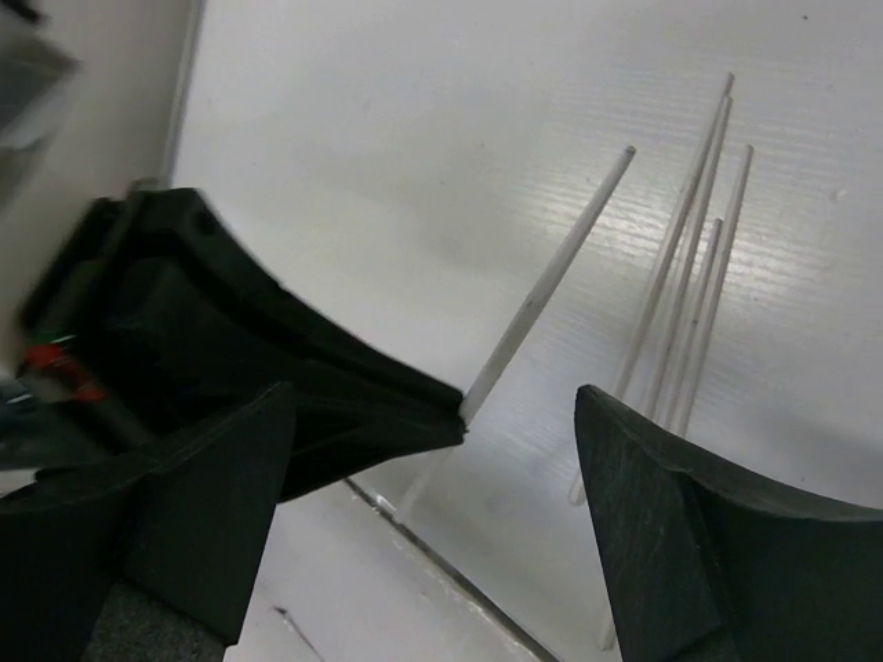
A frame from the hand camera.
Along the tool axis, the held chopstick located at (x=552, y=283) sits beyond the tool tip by 13.6 cm.
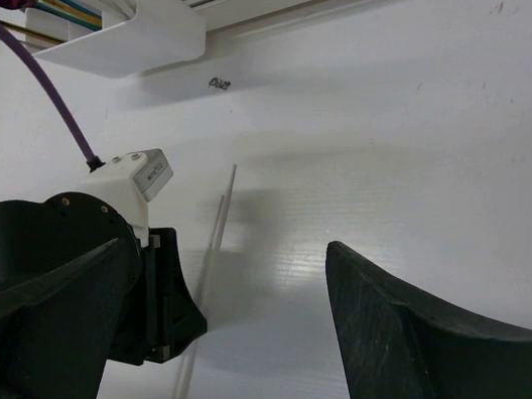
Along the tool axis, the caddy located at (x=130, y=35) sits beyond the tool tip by 25.0 cm.
